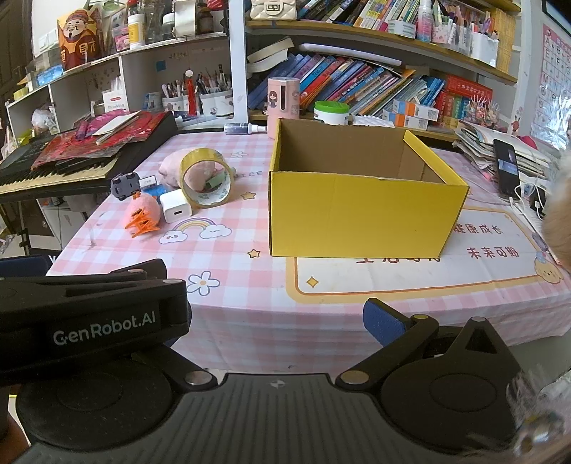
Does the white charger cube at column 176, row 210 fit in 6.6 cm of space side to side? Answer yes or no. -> Yes
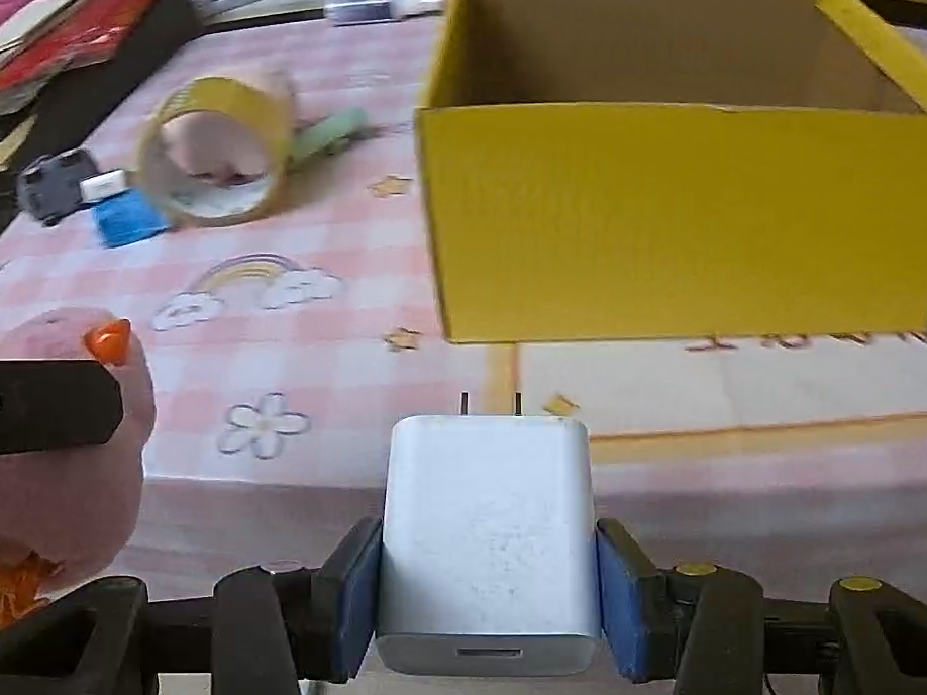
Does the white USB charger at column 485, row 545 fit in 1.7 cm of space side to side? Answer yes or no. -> No
